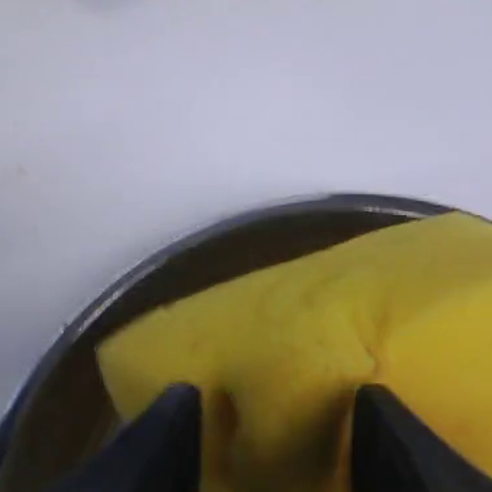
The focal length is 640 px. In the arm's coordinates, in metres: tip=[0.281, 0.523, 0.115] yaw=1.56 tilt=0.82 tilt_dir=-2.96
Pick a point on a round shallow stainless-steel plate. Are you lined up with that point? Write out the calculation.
Round shallow stainless-steel plate: pixel (99, 306)
Going straight down, the gripper lands at: (285, 473)
Gap right in the picture: about -0.089 m
Gap up in the picture: about 0.081 m
Picture right, in the arm's axes = (cos(yaw), sin(yaw)) = (cos(1.56), sin(1.56)) = (0.011, 1.000)
Picture up, in the arm's axes = (-sin(yaw), cos(yaw)) = (-1.000, 0.011)
Move = gap right * picture right + gap up * picture up = -0.089 * (0.011, 1.000) + 0.081 * (-1.000, 0.011) = (-0.082, -0.088) m
New position = tip + move = (0.281, 0.523) + (-0.082, -0.088) = (0.199, 0.435) m
Distance to move = sqrt((-0.082)^2 + (-0.088)^2) = 0.120 m
Lined up (within 0.02 m)? 0.120 >= 0.02, so no
